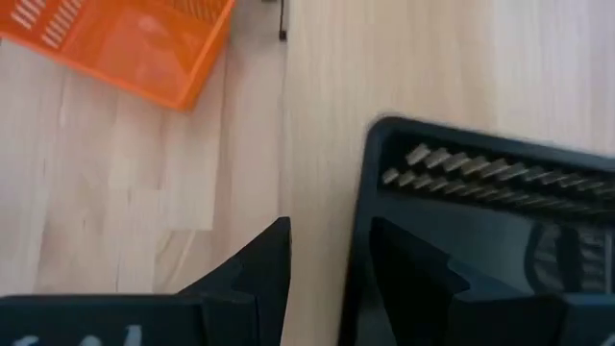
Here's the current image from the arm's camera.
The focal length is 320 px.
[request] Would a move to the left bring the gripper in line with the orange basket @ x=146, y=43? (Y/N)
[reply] Y
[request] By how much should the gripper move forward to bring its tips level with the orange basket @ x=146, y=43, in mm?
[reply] 224 mm
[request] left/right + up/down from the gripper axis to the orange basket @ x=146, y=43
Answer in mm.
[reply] left by 161 mm, then up by 67 mm
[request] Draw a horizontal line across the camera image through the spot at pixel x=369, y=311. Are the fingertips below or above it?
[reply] above
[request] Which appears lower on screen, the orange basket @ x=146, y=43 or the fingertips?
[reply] the fingertips
